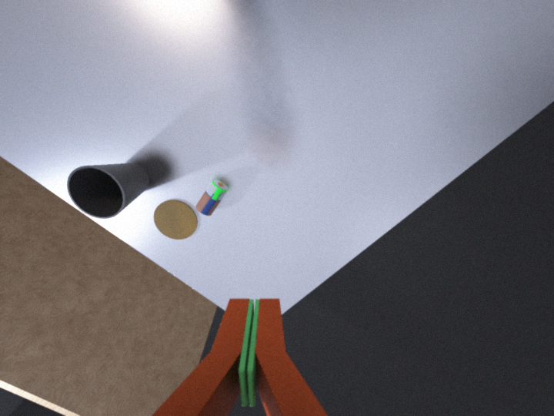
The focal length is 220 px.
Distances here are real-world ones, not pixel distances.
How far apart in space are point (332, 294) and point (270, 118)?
130.3 centimetres

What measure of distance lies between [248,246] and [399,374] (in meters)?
1.97

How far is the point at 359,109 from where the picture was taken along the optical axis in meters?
0.38

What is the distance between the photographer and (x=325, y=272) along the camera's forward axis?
49.5 cm

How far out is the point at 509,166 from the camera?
113.2 centimetres

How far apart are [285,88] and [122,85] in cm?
26.4

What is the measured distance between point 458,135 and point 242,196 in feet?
1.31

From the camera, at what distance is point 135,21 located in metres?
0.33

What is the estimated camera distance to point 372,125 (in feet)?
1.27

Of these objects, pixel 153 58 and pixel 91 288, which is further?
pixel 91 288

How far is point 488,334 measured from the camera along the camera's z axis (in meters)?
1.55

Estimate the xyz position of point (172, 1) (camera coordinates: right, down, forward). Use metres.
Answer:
(-0.151, -0.298, 0.325)

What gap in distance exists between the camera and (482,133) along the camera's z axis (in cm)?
39.2

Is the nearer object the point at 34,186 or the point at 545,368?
the point at 34,186

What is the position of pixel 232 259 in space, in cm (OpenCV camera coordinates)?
(-9.5, 11.0, 48.2)

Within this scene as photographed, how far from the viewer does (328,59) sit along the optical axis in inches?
13.83

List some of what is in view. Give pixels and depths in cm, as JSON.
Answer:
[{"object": "battery", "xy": [211, 197], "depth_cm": 39.7}, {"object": "cup", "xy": [104, 189], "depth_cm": 38.5}, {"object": "coaster", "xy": [175, 219], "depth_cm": 44.4}]

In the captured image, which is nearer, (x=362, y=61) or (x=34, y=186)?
(x=362, y=61)
